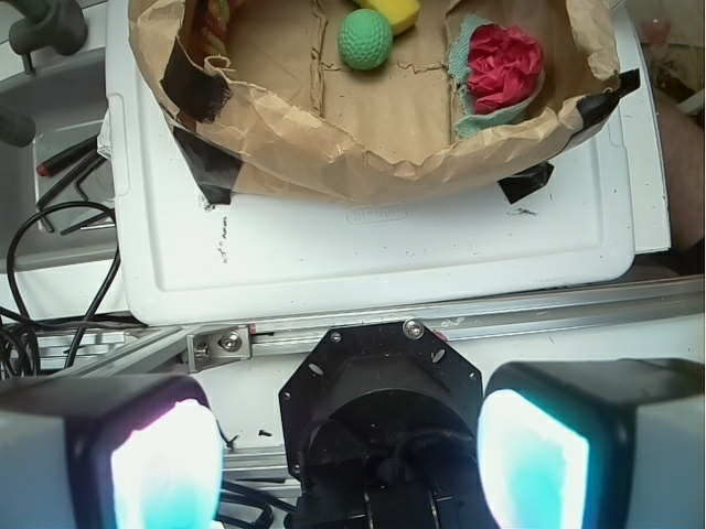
As the crow flies, the surface at (267,421) to the surface at (117,33) is 36.6 cm.
Along the camera's viewing axis, the surface at (314,71) is 29.9 cm out.
Looking through the camera, the surface at (261,22) is about 29.5 cm away.
From the lens, the surface at (504,197) is about 29.8 cm away.
Along the camera's viewing axis, the surface at (209,380) is 31.9 cm out.
Looking through the camera, the surface at (267,421) is about 31.7 cm away.
